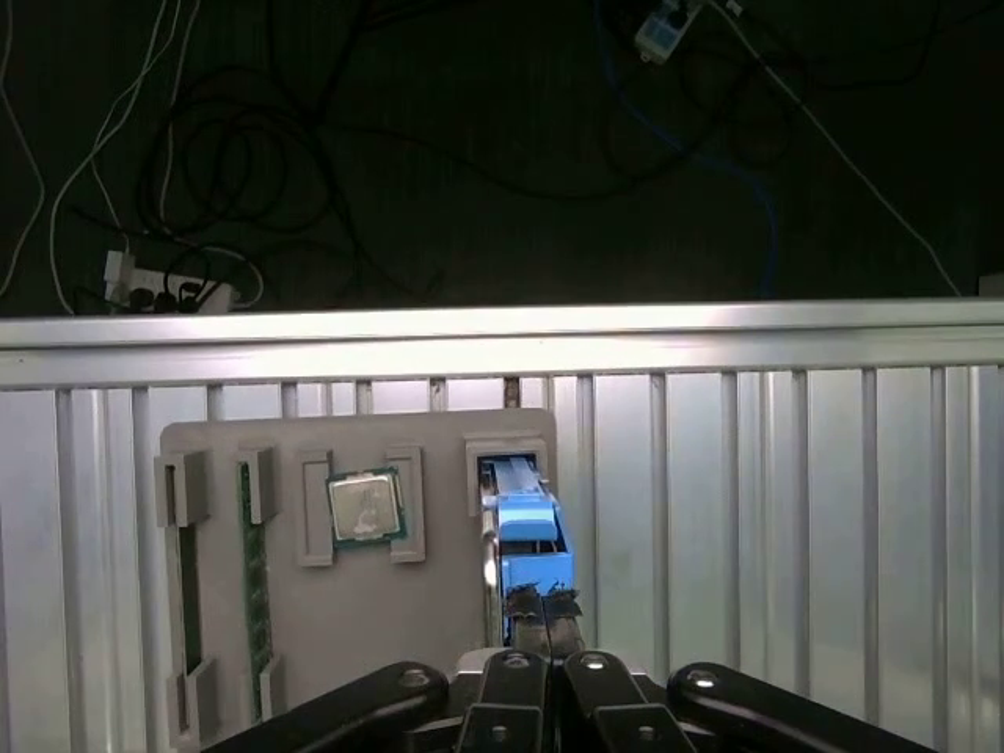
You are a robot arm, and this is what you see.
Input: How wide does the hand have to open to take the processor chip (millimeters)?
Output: Just about 36 millimeters.
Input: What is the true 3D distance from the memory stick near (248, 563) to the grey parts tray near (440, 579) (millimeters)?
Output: That's roughly 96 millimeters.
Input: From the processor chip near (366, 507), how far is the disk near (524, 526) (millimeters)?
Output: The distance is about 153 millimeters.
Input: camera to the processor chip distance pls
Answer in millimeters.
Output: Estimated at 314 millimeters.
